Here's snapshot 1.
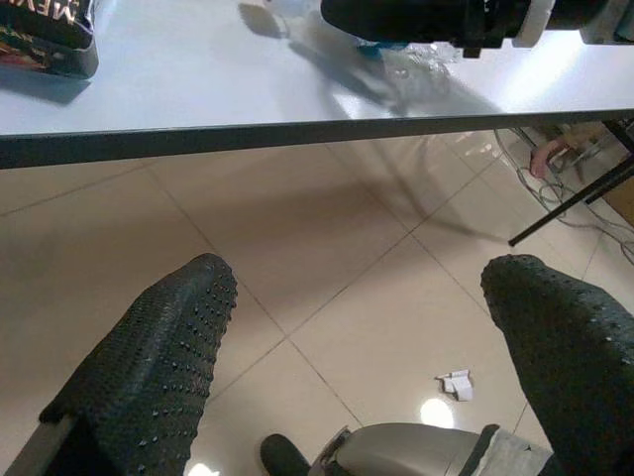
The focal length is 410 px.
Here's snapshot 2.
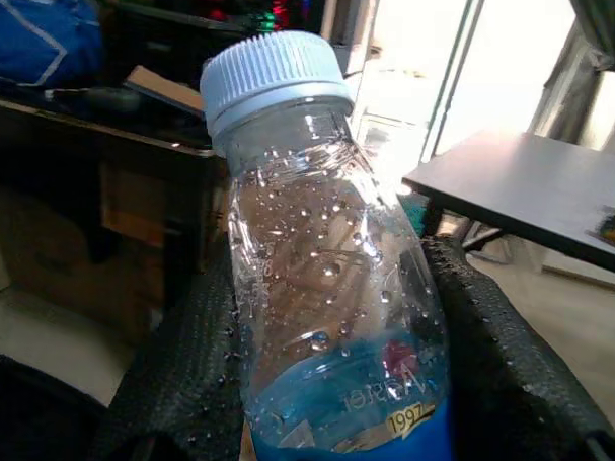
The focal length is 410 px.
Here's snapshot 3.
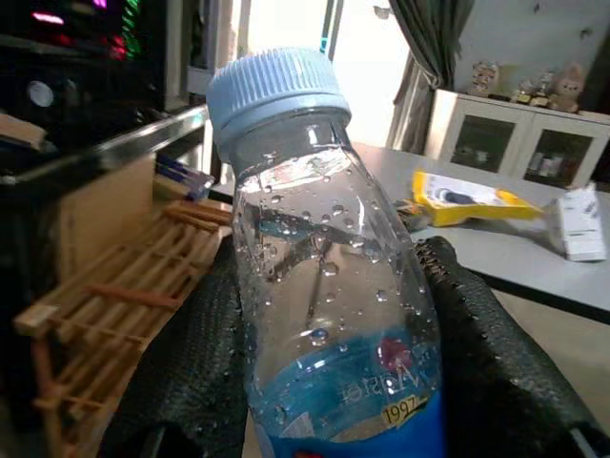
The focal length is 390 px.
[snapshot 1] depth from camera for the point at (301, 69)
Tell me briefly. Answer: The point at (301, 69) is at a depth of 0.205 m.
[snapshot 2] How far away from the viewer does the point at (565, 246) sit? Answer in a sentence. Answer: In camera coordinates, the point at (565, 246) has a depth of 0.490 m.
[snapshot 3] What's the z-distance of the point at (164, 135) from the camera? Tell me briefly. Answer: The depth at the point at (164, 135) is 1.016 m.
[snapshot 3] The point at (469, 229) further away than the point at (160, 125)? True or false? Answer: false
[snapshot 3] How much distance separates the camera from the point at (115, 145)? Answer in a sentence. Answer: The camera sees the point at (115, 145) at a depth of 0.808 m.
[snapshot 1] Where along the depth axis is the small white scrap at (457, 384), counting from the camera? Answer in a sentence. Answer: The estimated depth of the small white scrap at (457, 384) from the camera is 0.984 m.
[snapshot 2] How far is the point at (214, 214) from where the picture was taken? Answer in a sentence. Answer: Seen from the camera, the point at (214, 214) lies at a depth of 0.703 m.
